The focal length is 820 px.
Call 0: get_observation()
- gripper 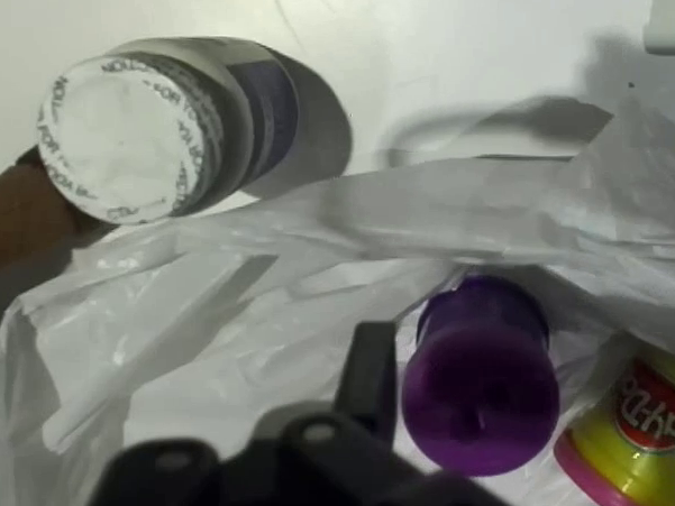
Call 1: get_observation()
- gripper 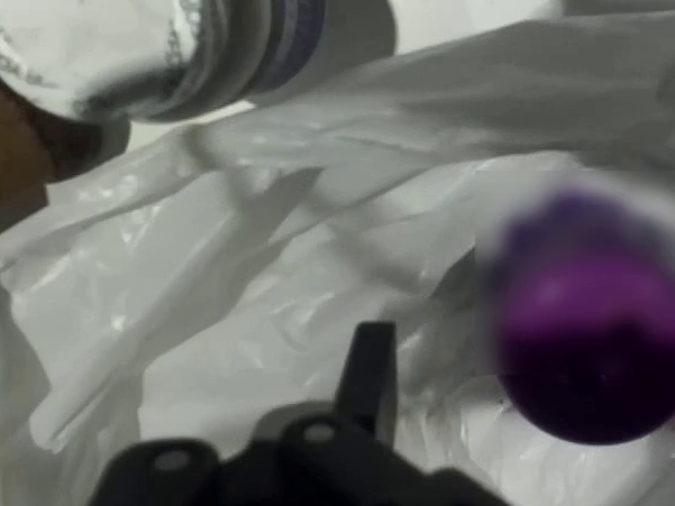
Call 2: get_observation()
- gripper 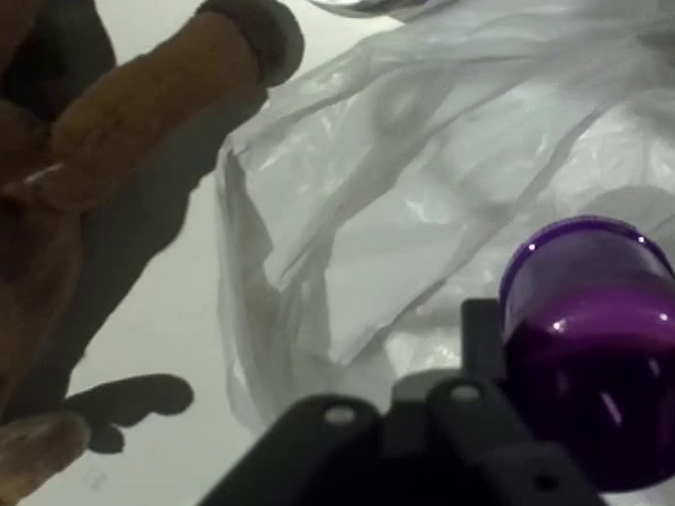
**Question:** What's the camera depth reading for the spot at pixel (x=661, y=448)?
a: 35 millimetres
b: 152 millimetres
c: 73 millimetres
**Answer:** b

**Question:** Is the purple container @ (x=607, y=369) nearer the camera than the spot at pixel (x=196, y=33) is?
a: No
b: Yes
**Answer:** b

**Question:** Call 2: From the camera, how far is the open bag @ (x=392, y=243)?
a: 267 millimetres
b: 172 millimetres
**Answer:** a

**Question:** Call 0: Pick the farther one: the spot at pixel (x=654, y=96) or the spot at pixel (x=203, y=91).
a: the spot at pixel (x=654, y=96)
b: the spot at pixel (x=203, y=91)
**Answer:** a

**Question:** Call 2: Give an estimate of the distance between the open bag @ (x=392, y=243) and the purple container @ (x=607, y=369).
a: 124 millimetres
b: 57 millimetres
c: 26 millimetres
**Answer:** a

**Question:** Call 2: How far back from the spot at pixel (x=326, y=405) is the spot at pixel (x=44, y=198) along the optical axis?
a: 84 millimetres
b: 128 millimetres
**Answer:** b

